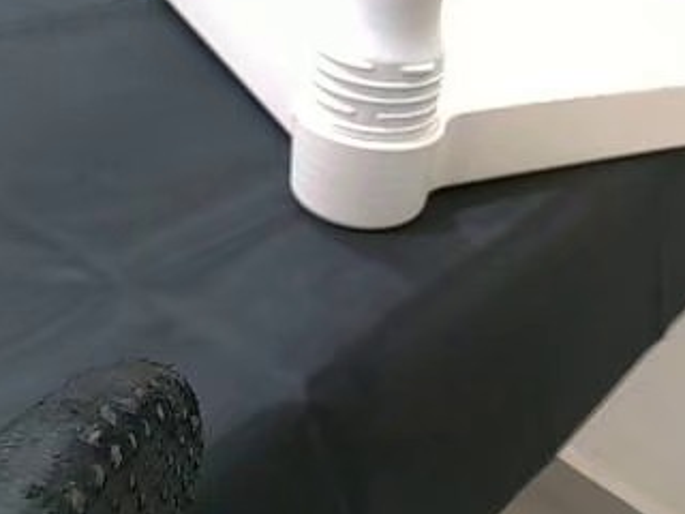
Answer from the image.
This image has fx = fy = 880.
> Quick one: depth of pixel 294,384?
roughly 23.8 cm
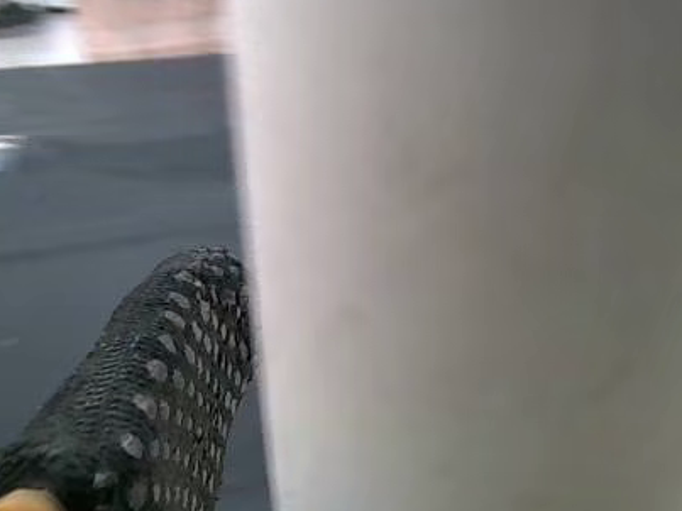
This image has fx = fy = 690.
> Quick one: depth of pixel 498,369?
roughly 5.3 cm
